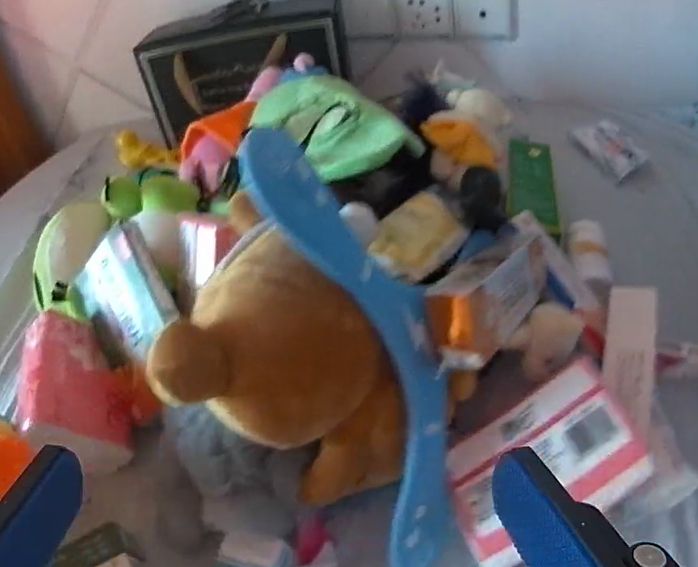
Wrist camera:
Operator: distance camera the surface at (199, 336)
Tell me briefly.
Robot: That's 0.213 meters.
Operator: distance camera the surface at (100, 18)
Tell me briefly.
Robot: That's 0.666 meters.
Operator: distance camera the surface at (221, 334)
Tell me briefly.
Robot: That's 0.223 meters.
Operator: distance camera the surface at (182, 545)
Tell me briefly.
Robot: That's 0.300 meters.
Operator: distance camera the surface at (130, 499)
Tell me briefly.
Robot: That's 0.331 meters.
